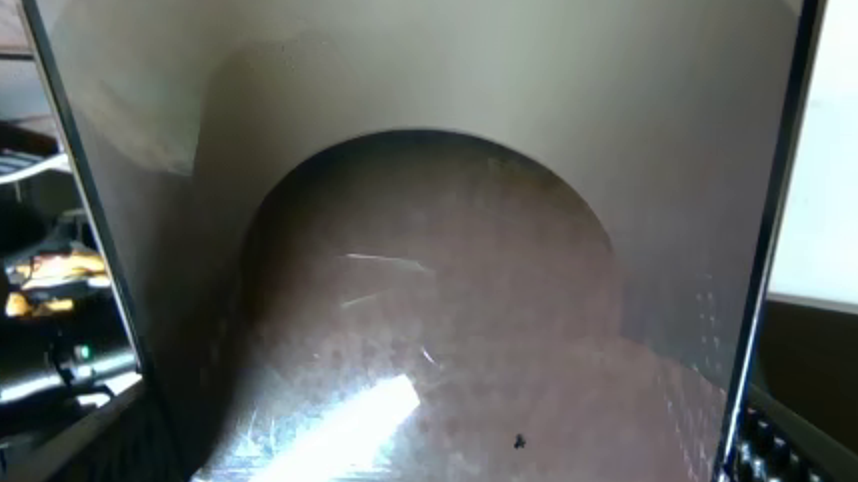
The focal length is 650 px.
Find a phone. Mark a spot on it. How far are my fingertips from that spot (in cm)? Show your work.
Where the fingertips would meet: pixel (455, 415), depth ≈ 9.5 cm
Phone: pixel (423, 45), depth ≈ 6.9 cm
Ahead = object depth − fingertip depth = 6.9 − 9.5 = -2.6 cm
Right of the fingertips ≈ -0.3 cm
Down from the fingertips ≈ -4.9 cm
Total distance = √(ahead² + right² + down²) = √((-2.6)² + (-0.3)² + (-4.9)²) = 5.6 cm
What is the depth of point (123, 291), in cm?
8.4
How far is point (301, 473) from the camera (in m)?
0.09
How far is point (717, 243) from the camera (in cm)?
7.8
